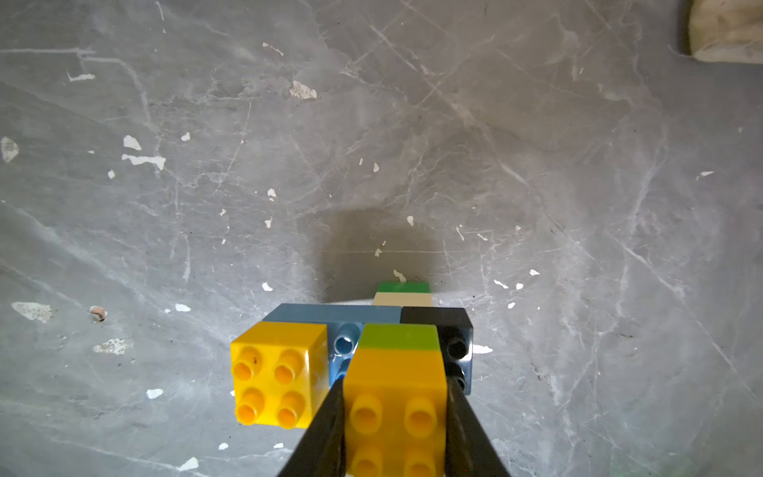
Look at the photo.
From where the picture was taken, the yellow brick located at x=279, y=355 is about 4in away.
